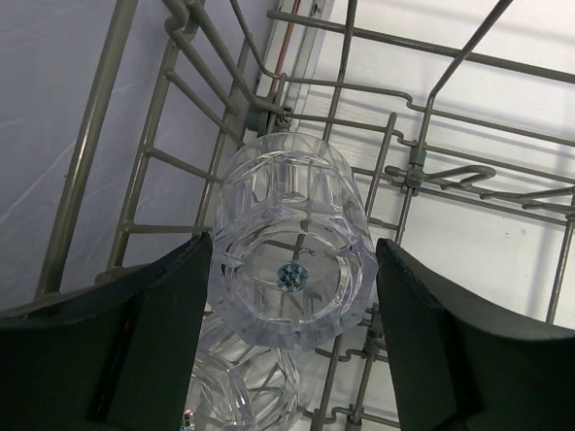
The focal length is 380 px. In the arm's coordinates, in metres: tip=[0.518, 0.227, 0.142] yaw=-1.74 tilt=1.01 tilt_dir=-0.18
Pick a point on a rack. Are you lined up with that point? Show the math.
Rack: at (512, 205)
Going straight down, the gripper lands at: (294, 245)
Offset right in the image ~ 0.153 m
Offset up in the image ~ 0.031 m
Image right, in the arm's axes = (cos(yaw), sin(yaw)) = (cos(-1.74), sin(-1.74)) = (-0.168, -0.986)
Image up, in the arm's axes = (-sin(yaw), cos(yaw)) = (0.986, -0.168)
Move = offset right * image right + offset up * image up = 0.153 * (-0.168, -0.986) + 0.031 * (0.986, -0.168) = (0.005, -0.156) m
Goal = tip + move = (0.518, 0.227) + (0.005, -0.156) = (0.523, 0.071) m
Length of the move = sqrt(0.005**2 + (-0.156)**2) = 0.156 m
Lined up (within 0.02 m)? 0.156 >= 0.02, so no
